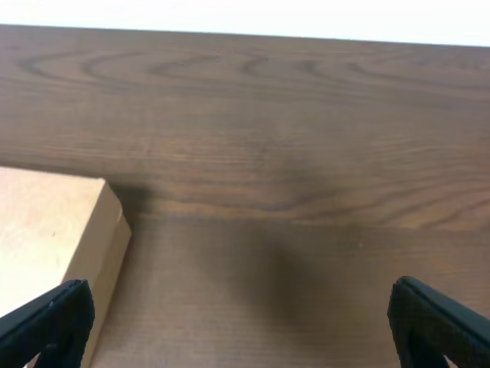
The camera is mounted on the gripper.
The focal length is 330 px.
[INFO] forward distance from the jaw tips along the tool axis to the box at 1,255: 10.8 centimetres
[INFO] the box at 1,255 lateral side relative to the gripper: left
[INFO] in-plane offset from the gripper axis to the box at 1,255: left 15.7 centimetres; down 6.6 centimetres
